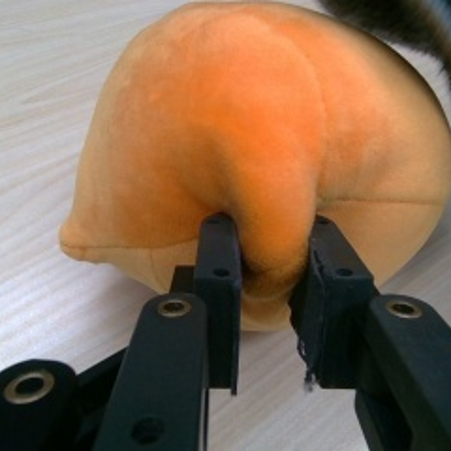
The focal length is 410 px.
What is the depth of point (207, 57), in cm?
11.4
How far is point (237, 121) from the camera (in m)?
0.110
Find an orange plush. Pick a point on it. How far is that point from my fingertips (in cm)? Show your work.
Where the fingertips would meet: pixel (264, 252), depth ~ 11.4 cm
Orange plush: pixel (269, 123), depth ~ 11.0 cm
Ahead = object depth - fingertip depth = 11.0 - 11.4 = -0.4 cm
Right of the fingertips ~ 0.1 cm
Down from the fingertips ~ -3.5 cm
Straight-line distance = sqrt(ahead**2 + right**2 + down**2) = sqrt((-0.4)**2 + 0.1**2 + (-3.5)**2) = 3.5 cm
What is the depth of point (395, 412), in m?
0.067
